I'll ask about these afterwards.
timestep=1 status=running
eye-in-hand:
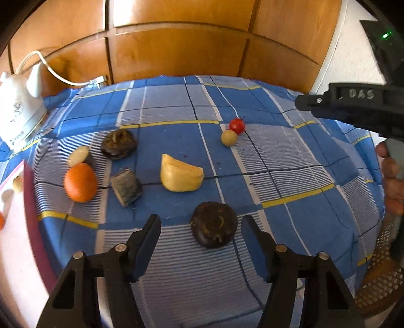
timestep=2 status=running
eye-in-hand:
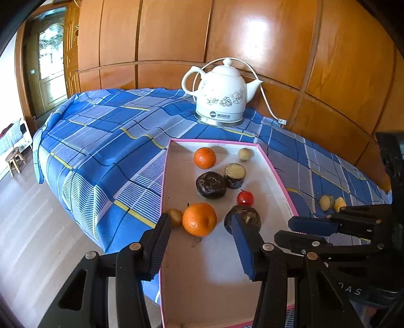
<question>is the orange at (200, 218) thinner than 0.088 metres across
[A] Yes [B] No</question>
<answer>[A] Yes</answer>
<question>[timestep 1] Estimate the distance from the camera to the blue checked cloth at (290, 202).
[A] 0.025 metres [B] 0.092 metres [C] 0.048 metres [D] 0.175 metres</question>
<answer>[D] 0.175 metres</answer>
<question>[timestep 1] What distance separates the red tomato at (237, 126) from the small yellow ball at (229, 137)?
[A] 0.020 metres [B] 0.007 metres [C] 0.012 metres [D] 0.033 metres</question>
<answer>[D] 0.033 metres</answer>
